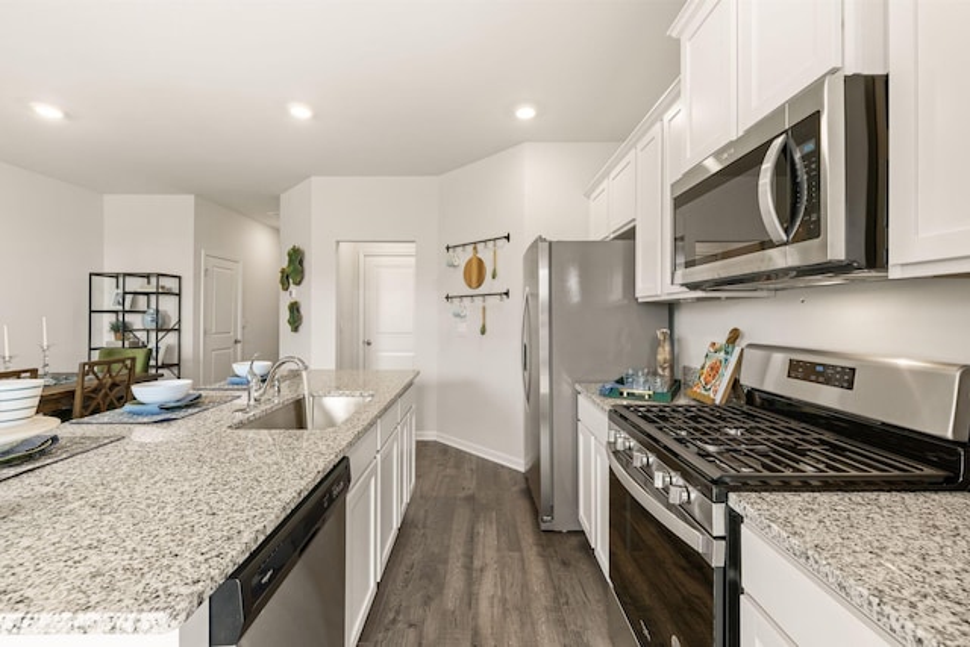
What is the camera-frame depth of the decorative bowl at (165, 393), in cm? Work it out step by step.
Opposite edges: (132, 395), (192, 385)
True size parallel to the image plane ~ 22.6 cm
Size in pixels = sqrt((192 - 132)**2 + (395 - 385)**2) = 61 px
Focal length ~ 450 px
Distance from the camera = focal length * true size / size in pixels = 450 * 22.6 / 61 = 166.7 cm
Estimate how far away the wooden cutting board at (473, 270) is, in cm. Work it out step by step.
Opposite edges: (475, 245), (475, 289)
True size parallel to the image plane ~ 40.1 cm
Size in pixels = 289 - 245 = 44 px
Distance from the camera = focal length * true size / size in pixels = 450 * 40.1 / 44 = 410.1 cm
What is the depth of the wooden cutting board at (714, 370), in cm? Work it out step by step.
Opposite edges: (738, 328), (703, 403)
True size parallel to the image plane ~ 34.1 cm
Size in pixels = sqrt((738 - 703)**2 + (403 - 328)**2) = 83 px
Distance from the camera = focal length * true size / size in pixels = 450 * 34.1 / 83 = 184.9 cm
